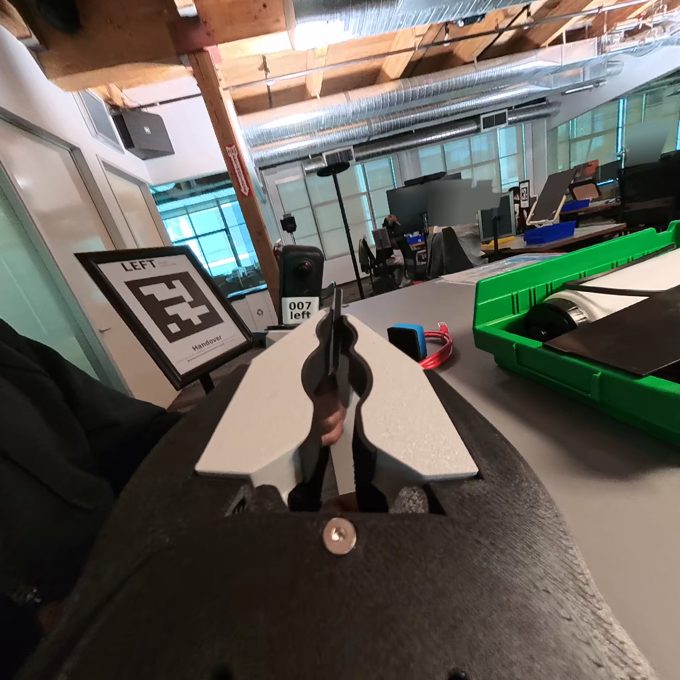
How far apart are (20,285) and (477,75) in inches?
229.94

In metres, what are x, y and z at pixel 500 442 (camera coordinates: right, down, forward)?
(0.041, 0.026, 0.073)

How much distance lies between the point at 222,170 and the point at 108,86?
1.298m

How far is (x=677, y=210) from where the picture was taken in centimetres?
255.4

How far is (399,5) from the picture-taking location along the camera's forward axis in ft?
6.999

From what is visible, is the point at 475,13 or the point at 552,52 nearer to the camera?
the point at 475,13

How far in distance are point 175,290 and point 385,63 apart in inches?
204.29

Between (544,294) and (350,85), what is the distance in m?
5.606

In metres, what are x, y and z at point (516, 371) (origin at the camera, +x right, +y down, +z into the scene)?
(0.191, 0.034, 0.309)

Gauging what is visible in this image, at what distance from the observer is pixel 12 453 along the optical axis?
21.8 cm

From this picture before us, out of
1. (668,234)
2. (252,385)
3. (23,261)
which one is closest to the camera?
(252,385)

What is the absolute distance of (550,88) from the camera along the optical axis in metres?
4.787

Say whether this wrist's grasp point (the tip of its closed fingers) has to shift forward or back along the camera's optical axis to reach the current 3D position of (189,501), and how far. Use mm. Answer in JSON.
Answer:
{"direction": "back", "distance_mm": 94}

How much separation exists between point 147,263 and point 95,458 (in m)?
0.466

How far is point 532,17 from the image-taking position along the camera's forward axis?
384.9 cm

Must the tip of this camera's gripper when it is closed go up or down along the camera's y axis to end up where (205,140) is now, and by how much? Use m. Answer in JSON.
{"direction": "up", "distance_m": 2.646}

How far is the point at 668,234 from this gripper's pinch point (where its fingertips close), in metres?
0.470

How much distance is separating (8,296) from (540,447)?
2.546m

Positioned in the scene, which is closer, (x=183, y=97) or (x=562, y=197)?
(x=562, y=197)

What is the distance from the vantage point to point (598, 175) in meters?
4.486

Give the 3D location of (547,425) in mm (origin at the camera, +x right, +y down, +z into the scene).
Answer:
(171, 70, 234)

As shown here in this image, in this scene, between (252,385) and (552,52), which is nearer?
(252,385)

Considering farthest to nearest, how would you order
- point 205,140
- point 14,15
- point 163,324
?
point 205,140 → point 14,15 → point 163,324

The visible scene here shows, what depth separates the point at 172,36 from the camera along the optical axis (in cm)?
238.8

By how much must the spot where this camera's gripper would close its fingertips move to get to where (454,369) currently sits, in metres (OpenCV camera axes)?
(0.146, 0.052, 0.204)

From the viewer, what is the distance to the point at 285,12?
7.178 ft

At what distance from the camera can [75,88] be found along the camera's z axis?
2.525 meters
